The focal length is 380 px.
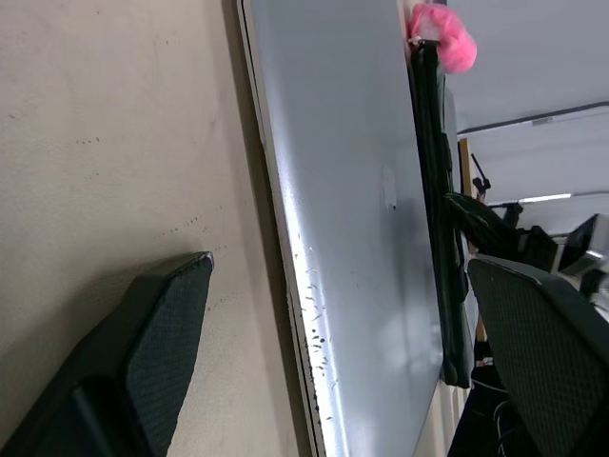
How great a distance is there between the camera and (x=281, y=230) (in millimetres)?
112

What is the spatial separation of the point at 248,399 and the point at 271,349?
0.60 inches

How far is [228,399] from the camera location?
0.101 m

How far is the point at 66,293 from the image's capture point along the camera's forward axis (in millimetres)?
71

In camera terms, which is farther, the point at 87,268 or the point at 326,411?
the point at 326,411

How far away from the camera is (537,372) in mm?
71

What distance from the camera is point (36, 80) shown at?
0.070 metres

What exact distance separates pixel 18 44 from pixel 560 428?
0.392 feet

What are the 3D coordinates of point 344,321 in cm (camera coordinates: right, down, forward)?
(1.4, 3.3, 13.0)

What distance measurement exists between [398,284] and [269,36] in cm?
14.1

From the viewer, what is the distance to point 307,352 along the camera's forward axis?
0.385ft

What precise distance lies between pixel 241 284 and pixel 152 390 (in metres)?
0.045

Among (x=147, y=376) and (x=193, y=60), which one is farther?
(x=193, y=60)

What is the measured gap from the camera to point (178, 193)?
0.094 metres

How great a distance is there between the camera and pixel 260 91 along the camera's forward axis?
110mm

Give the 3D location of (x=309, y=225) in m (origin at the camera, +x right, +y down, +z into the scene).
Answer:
(0.001, -0.001, 0.119)

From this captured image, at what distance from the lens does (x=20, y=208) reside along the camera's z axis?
67 mm

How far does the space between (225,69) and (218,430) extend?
0.099 metres

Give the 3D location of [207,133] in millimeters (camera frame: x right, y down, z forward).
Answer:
(-27, -26, 104)

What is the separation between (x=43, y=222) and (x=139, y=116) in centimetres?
3.2

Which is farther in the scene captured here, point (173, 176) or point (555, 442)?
point (173, 176)
